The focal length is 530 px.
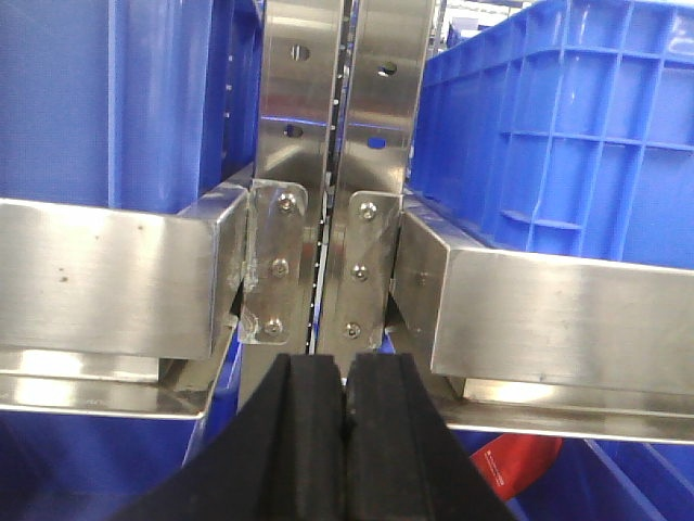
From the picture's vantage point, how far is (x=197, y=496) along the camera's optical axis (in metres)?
0.07

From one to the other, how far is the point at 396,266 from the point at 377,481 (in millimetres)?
291

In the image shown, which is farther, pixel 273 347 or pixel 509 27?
pixel 273 347

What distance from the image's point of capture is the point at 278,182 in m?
0.36

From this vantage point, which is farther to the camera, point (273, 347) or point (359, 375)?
point (273, 347)

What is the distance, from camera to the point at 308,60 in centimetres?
34.4

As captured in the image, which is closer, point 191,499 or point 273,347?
point 191,499

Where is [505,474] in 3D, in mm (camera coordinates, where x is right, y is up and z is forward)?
(262, -365, 827)

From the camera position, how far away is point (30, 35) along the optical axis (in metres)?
0.26

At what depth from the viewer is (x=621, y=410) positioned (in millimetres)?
295

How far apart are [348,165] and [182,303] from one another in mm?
168

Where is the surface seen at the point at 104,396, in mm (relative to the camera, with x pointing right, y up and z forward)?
(-114, -79, 268)

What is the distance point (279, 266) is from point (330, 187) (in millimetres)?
68

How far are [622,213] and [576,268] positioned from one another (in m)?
0.09

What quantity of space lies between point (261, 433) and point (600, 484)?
911mm

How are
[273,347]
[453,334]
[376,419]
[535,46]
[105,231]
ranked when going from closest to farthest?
[376,419] < [105,231] < [453,334] < [535,46] < [273,347]

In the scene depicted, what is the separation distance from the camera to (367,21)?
33.2 centimetres

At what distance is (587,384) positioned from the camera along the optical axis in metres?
0.27

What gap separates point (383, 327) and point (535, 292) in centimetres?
14.6

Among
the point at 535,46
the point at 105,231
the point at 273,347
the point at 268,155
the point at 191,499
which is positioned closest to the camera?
the point at 191,499

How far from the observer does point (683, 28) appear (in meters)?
0.30

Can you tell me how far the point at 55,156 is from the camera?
0.912 ft

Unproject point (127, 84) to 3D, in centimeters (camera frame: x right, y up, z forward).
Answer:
(-10.4, 7.6, 27.1)
